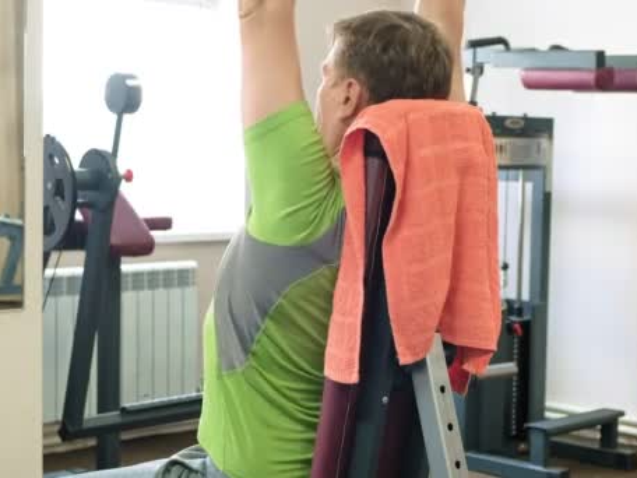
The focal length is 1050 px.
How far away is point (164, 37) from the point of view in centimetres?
441

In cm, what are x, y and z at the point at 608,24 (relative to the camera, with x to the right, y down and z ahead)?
(126, -93, 460)

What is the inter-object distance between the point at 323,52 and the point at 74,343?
6.94 feet

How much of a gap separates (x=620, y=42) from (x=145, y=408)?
2594 millimetres

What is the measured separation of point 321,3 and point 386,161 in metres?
3.77

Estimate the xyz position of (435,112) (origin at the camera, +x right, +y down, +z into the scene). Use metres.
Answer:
(0.14, -0.15, 1.22)

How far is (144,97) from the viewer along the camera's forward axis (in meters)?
4.36

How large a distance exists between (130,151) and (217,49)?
0.62 meters

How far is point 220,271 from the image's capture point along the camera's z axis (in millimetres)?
1313

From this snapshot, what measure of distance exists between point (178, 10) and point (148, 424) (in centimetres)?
189

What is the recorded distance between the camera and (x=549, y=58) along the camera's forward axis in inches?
156

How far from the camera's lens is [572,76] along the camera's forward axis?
3891mm

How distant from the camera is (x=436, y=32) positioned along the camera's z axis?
127 centimetres

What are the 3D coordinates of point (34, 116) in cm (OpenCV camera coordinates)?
(-62, -27, 229)

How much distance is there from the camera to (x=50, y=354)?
12.8 ft

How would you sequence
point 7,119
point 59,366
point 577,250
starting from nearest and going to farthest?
1. point 7,119
2. point 59,366
3. point 577,250

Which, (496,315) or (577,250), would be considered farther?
(577,250)

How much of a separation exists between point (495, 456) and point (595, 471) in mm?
425

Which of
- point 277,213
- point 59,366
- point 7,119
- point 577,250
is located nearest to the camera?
point 277,213

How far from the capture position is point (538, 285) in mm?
4308

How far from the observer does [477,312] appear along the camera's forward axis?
1.29 metres

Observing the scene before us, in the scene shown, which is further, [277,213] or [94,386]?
[94,386]

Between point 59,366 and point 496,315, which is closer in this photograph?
point 496,315
